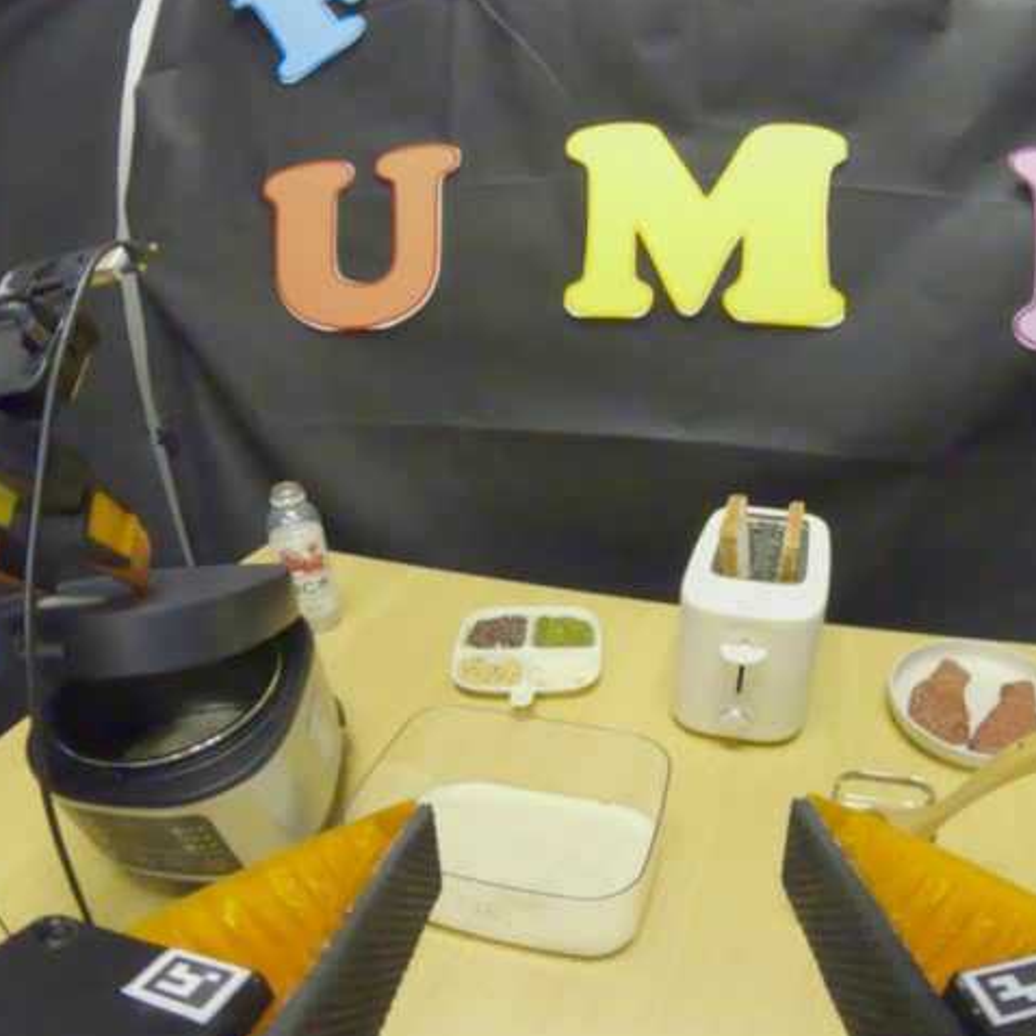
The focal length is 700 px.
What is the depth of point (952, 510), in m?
0.81
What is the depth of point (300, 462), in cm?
96.5
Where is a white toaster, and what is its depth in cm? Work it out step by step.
Location: (746, 625)
Edges: (680, 620), (819, 631)
Size in pixels = √((819 - 680)² + (631 - 620)²) = 139 px
Actual size ≈ 11.6 cm
Distance from the camera = focal length × actual size / size in pixels = 700 × 11.6 / 139 = 58.4 cm
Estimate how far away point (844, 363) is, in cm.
78.7
